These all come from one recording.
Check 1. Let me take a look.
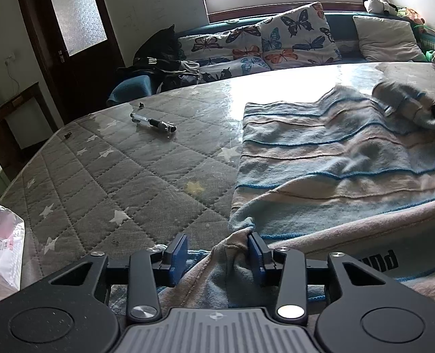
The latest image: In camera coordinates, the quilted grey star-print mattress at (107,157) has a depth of 0.328 m.
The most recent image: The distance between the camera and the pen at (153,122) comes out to 0.366 m.
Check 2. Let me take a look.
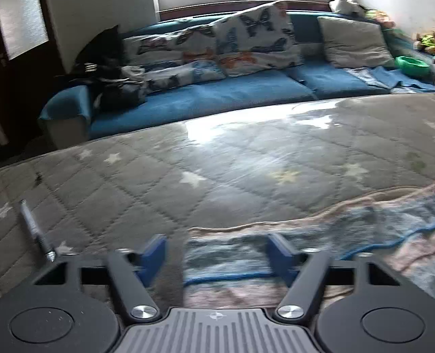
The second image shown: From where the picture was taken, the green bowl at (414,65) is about 1.209 m away.
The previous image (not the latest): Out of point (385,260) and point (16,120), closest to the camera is point (385,260).
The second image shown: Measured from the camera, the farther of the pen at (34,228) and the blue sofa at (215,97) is the blue sofa.
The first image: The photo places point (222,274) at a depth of 0.148 m.
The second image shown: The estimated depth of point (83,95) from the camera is 1.029 m.
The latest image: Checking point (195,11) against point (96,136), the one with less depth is point (96,136).
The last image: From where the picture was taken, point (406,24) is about 1.420 m away.
